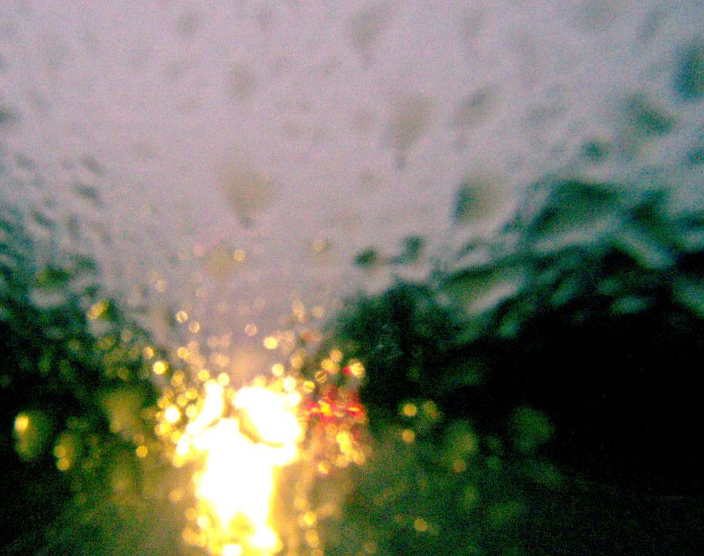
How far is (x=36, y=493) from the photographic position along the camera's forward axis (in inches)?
349

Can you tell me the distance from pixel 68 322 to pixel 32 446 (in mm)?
19410

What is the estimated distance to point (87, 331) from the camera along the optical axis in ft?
126

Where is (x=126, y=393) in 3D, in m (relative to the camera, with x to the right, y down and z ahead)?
(-14.07, 6.86, 31.51)

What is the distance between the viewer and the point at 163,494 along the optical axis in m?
8.42

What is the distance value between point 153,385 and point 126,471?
28.2 meters

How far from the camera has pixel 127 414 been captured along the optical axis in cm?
2851

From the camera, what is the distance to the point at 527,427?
736 inches

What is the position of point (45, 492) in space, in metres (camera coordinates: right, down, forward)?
(-5.90, 4.00, 9.01)

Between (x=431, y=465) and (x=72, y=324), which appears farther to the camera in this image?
(x=72, y=324)

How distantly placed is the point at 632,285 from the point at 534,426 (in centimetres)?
505

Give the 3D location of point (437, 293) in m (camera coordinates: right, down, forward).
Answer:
(5.78, 1.24, 41.07)

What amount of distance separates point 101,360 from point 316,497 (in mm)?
26410

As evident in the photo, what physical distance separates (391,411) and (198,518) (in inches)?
1067

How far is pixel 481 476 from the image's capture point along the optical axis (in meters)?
10.6

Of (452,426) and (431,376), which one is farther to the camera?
(431,376)

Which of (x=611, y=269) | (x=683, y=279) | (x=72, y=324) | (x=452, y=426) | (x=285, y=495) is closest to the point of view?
(x=285, y=495)

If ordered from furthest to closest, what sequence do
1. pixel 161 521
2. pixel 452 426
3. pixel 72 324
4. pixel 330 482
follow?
pixel 72 324 > pixel 452 426 > pixel 330 482 > pixel 161 521

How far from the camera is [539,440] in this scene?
56.8ft

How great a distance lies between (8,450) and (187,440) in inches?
300

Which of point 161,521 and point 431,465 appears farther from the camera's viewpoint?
point 431,465

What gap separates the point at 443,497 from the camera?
8433 millimetres

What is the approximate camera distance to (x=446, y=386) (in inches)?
1141
